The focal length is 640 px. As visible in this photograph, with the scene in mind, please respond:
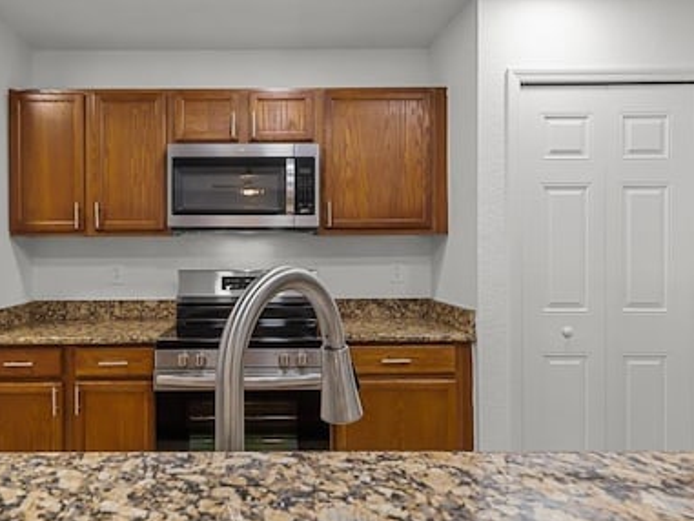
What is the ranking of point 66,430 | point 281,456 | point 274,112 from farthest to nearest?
point 274,112 → point 66,430 → point 281,456

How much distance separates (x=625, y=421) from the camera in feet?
10.3

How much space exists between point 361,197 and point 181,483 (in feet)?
9.49

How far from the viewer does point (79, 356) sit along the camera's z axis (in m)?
2.81

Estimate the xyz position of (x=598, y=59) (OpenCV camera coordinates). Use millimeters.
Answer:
(1113, -908, 3058)

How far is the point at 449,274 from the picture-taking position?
3.40 m

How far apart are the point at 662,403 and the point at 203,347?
2118 millimetres

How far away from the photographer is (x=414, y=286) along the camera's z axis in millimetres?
3746

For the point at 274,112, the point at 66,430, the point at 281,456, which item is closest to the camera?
the point at 281,456

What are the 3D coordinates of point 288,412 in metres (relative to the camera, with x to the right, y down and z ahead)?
(-0.28, 0.70, 2.96)

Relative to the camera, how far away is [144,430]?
2.85m

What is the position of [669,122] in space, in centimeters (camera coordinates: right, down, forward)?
(144, -62, 312)

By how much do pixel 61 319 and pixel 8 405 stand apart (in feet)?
2.59

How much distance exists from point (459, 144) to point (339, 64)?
943 mm

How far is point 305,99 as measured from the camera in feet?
10.9

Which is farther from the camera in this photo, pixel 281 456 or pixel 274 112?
pixel 274 112

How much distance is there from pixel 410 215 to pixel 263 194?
0.78m

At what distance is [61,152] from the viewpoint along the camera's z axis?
3.13 meters

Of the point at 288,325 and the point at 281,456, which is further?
the point at 288,325

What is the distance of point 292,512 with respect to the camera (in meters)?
0.48

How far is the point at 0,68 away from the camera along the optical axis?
2985 millimetres

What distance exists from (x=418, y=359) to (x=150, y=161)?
1673 millimetres
